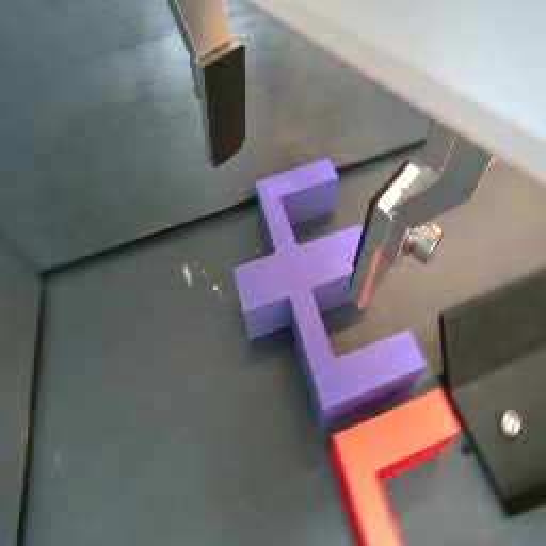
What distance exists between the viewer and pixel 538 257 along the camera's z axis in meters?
0.268

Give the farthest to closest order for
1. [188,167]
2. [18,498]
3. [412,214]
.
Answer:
[188,167] > [18,498] > [412,214]

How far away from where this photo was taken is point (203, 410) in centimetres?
22.9

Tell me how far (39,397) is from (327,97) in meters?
0.301

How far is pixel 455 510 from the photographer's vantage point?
0.193 metres

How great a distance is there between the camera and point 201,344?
253 mm

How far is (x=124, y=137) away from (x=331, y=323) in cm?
20.9

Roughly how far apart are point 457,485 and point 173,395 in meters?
0.186

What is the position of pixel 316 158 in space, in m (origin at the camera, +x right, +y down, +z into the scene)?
(0.047, -0.082, 0.314)

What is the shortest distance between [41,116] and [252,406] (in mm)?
246

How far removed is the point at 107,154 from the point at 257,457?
0.222m

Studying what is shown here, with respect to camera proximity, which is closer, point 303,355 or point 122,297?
point 303,355

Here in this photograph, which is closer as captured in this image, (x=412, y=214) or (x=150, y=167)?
(x=412, y=214)

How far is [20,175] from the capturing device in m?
0.275

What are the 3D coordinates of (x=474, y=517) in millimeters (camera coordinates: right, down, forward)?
(120, 105, 191)

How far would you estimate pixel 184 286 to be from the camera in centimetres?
27.8

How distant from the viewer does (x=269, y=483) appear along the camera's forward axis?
0.676 ft

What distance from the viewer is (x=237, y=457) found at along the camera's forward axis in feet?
0.703

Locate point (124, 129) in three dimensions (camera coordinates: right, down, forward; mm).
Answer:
(-121, -94, 284)

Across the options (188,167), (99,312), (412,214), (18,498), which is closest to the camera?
(412,214)

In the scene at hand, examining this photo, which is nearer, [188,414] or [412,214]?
[412,214]

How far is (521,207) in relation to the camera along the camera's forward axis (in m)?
0.292

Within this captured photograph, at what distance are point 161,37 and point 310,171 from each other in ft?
0.501
